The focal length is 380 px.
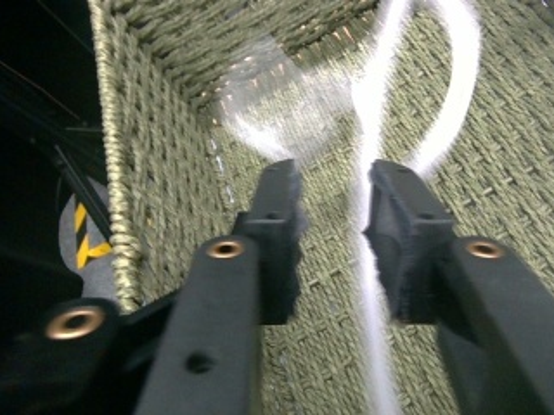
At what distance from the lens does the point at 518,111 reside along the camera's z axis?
8.55 inches

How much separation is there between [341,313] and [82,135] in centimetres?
120.5

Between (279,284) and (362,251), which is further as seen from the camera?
(362,251)

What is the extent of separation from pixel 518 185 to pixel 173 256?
0.620 feet

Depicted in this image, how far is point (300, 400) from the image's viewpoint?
0.649ft

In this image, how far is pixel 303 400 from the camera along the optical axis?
0.197 m

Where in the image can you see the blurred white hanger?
[376, 130]

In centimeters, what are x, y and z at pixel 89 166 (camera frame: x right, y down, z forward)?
(-59.1, -12.9, 124.3)

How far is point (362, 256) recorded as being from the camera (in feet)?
0.715

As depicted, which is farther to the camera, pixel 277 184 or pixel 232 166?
pixel 232 166

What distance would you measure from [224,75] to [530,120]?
0.727ft

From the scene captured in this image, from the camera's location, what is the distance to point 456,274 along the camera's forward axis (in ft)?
0.232

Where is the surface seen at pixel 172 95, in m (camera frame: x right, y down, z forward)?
(-0.075, -0.080, 0.278)

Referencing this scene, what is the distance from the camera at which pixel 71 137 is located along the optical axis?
3.916ft

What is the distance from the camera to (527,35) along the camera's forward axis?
9.32 inches

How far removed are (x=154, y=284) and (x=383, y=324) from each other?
118 millimetres

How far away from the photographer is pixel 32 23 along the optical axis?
3.304 ft

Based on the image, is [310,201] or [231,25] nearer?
[310,201]
